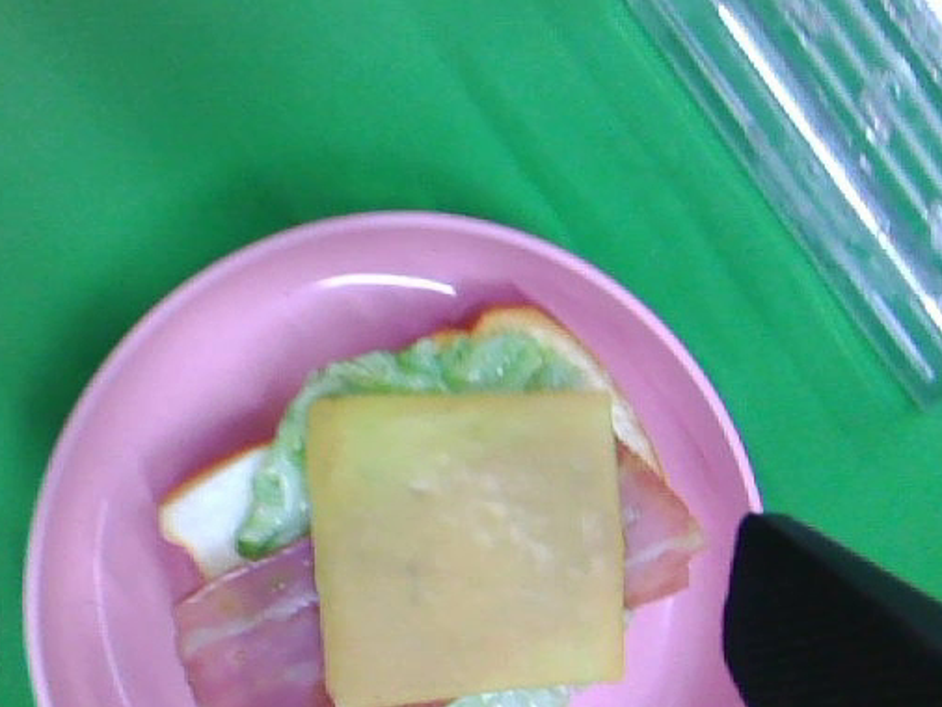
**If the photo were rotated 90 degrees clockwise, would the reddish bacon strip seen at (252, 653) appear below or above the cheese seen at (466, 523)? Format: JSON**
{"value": "above"}

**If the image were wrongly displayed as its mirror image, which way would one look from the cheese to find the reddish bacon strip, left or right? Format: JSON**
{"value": "right"}

